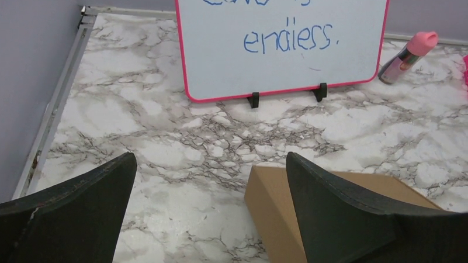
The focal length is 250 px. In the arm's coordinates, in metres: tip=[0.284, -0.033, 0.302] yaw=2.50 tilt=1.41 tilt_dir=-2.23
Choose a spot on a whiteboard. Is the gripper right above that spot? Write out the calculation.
Whiteboard: pixel (277, 37)
Spot straight below the gripper: (197, 231)
Error right in the image ~ 0.133 m
Error up in the image ~ 0.324 m
Image right, in the arm's axes = (cos(yaw), sin(yaw)) = (cos(2.50), sin(2.50)) = (-0.801, 0.598)
Image up, in the arm's axes = (-sin(yaw), cos(yaw)) = (-0.598, -0.801)
Move = error right * image right + error up * image up = 0.133 * (-0.801, 0.598) + 0.324 * (-0.598, -0.801) = (-0.300, -0.180) m
New position = tip + move = (0.284, -0.033) + (-0.300, -0.180) = (-0.016, -0.213) m
Distance to move = sqrt((-0.300)**2 + (-0.180)**2) = 0.350 m
Lined up (within 0.02 m)? 0.350 >= 0.02, so no
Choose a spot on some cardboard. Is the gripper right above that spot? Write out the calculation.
Cardboard: pixel (267, 196)
Spot straight below the gripper: (197, 231)
Error right in the image ~ 0.085 m
Error up in the image ~ 0.028 m
Image right, in the arm's axes = (cos(yaw), sin(yaw)) = (cos(2.50), sin(2.50)) = (-0.801, 0.598)
Image up, in the arm's axes = (-sin(yaw), cos(yaw)) = (-0.598, -0.801)
Move = error right * image right + error up * image up = 0.085 * (-0.801, 0.598) + 0.028 * (-0.598, -0.801) = (-0.085, 0.028) m
New position = tip + move = (0.284, -0.033) + (-0.085, 0.028) = (0.199, -0.005) m
Distance to move = sqrt((-0.085)**2 + 0.028**2) = 0.089 m
Lined up (within 0.02 m)? 0.089 >= 0.02, so no
